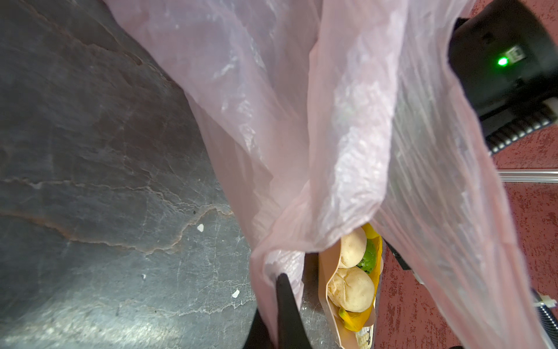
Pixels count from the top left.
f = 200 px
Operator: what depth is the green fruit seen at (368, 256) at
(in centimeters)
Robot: 34.1 cm.
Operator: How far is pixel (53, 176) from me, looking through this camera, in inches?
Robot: 4.1 in.
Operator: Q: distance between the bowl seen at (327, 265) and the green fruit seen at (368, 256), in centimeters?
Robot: 12.7 cm.
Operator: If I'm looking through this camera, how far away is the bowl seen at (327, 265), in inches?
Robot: 10.1 in.
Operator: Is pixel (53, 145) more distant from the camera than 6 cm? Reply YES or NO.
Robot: YES.
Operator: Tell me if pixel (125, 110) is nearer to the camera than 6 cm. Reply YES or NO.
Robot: NO.
